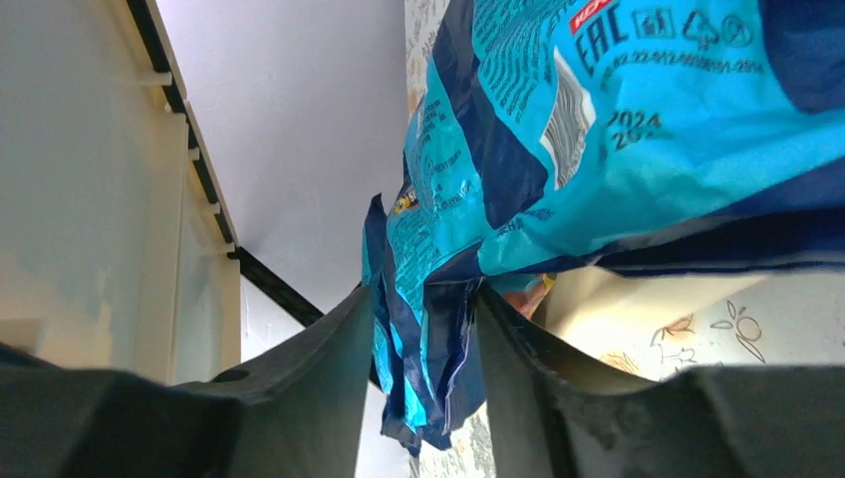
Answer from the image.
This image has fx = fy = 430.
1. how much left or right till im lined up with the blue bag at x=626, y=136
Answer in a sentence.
For the fingers to line up with the blue bag, the hand should shift 3.7 cm right.
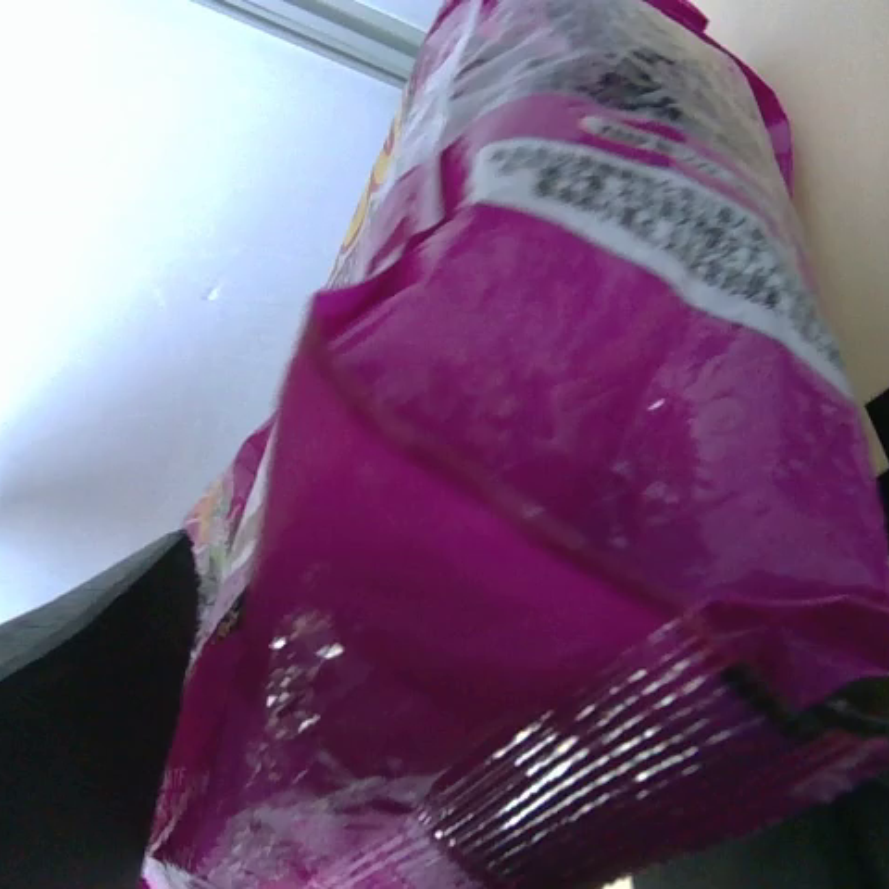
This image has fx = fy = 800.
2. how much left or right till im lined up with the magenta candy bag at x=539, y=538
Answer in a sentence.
For the fingers to line up with the magenta candy bag, the hand should shift 1.8 cm right.
